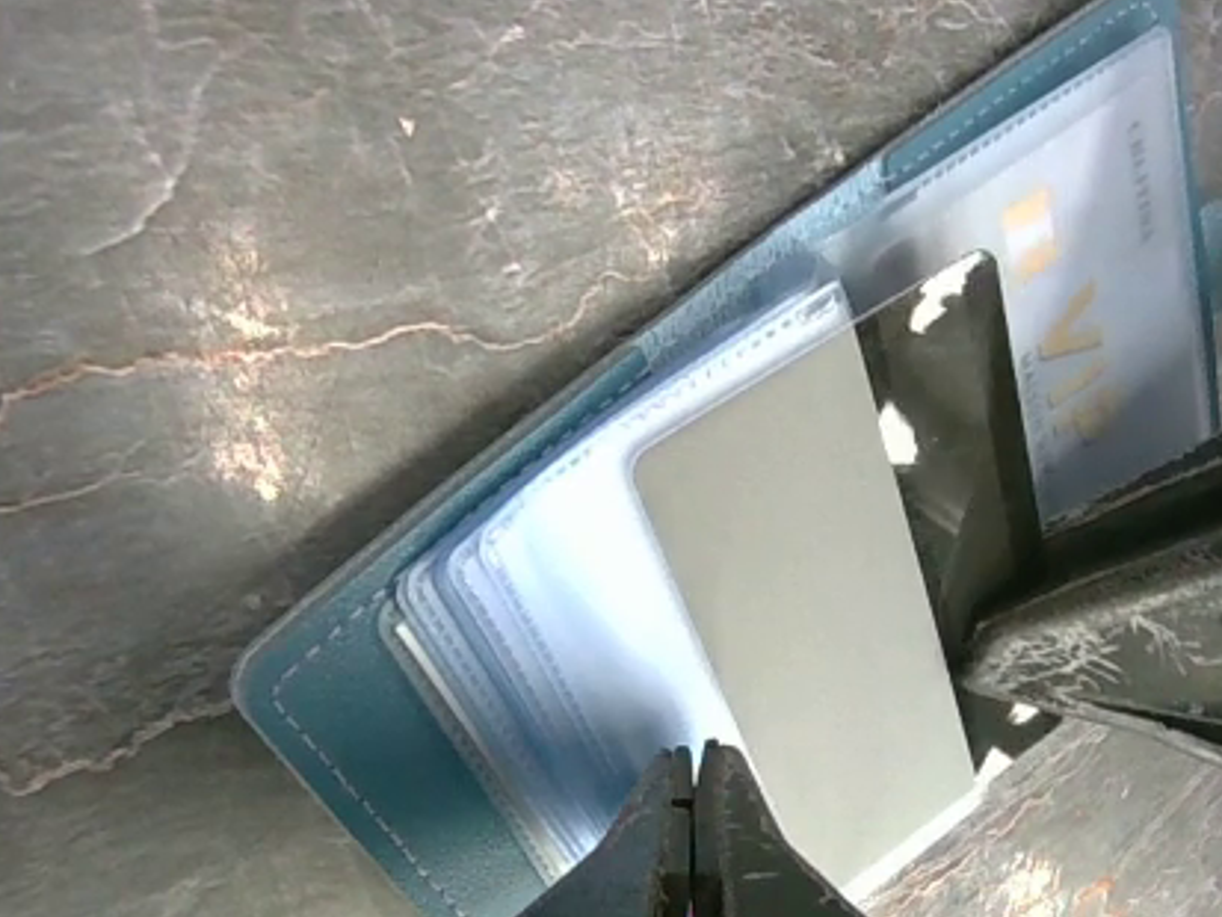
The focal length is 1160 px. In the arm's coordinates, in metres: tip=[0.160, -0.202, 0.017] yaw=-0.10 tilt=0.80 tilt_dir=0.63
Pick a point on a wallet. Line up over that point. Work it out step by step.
Wallet: pixel (1054, 176)
Going straight down, the gripper lands at: (639, 750)
Offset right in the image ≈ 0.065 m
Offset up in the image ≈ 0.074 m
Image right, in the arm's axes = (cos(yaw), sin(yaw)) = (cos(-0.10), sin(-0.10)) = (0.995, -0.100)
Image up, in the arm's axes = (-sin(yaw), cos(yaw)) = (0.100, 0.995)
Move = offset right × image right + offset up × image up = 0.065 × (0.995, -0.100) + 0.074 × (0.100, 0.995) = (0.072, 0.067) m
Goal = tip + move = (0.160, -0.202) + (0.072, 0.067) = (0.232, -0.135) m
Distance to move = √(0.072² + 0.067²) = 0.098 m
Lined up before the move (within 0.02 m)? 0.098 ≥ 0.02, so no
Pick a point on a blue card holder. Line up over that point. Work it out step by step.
Blue card holder: pixel (329, 687)
Going straight down, the gripper lands at: (639, 750)
Offset right in the image ≈ -0.042 m
Offset up in the image ≈ 0.023 m
Image right, in the arm's axes = (cos(yaw), sin(yaw)) = (cos(-0.10), sin(-0.10)) = (0.995, -0.100)
Image up, in the arm's axes = (-sin(yaw), cos(yaw)) = (0.100, 0.995)
Move = offset right × image right + offset up × image up = -0.042 × (0.995, -0.100) + 0.023 × (0.100, 0.995) = (-0.039, 0.027) m
Goal = tip + move = (0.160, -0.202) + (-0.039, 0.027) = (0.121, -0.175) m
Distance to move = √((-0.039)² + 0.027²) = 0.047 m
Lined up before the move (within 0.02 m)? 0.047 ≥ 0.02, so no
